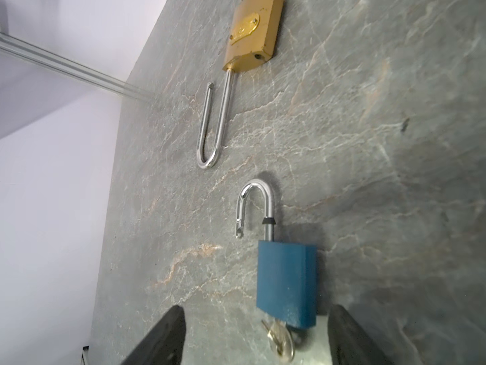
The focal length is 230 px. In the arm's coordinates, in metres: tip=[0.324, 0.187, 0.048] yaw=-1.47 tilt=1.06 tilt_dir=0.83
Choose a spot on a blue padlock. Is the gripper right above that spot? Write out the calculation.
Blue padlock: pixel (287, 269)
Going straight down, the gripper lands at: (288, 309)
Offset right in the image ~ 0.001 m
Offset up in the image ~ 0.016 m
Image right, in the arm's axes = (cos(yaw), sin(yaw)) = (cos(-1.47), sin(-1.47)) = (0.101, -0.995)
Image up, in the arm's axes = (-sin(yaw), cos(yaw)) = (0.995, 0.101)
Move = offset right * image right + offset up * image up = 0.001 * (0.101, -0.995) + 0.016 * (0.995, 0.101) = (0.016, 0.001) m
Target = tip + move = (0.324, 0.187) + (0.016, 0.001) = (0.340, 0.188) m
Distance to move = sqrt(0.016**2 + 0.001**2) = 0.016 m
Lined up (within 0.02 m)? 0.016 < 0.02, so yes
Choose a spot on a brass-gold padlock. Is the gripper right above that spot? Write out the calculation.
Brass-gold padlock: pixel (257, 12)
Going straight down, the gripper lands at: (288, 309)
Offset right in the image ~ -0.015 m
Offset up in the image ~ 0.174 m
Image right, in the arm's axes = (cos(yaw), sin(yaw)) = (cos(-1.47), sin(-1.47)) = (0.101, -0.995)
Image up, in the arm's axes = (-sin(yaw), cos(yaw)) = (0.995, 0.101)
Move = offset right * image right + offset up * image up = -0.015 * (0.101, -0.995) + 0.174 * (0.995, 0.101) = (0.172, 0.032) m
Target = tip + move = (0.324, 0.187) + (0.172, 0.032) = (0.496, 0.219) m
Distance to move = sqrt(0.172**2 + 0.032**2) = 0.175 m
Lined up (within 0.02 m)? 0.175 >= 0.02, so no
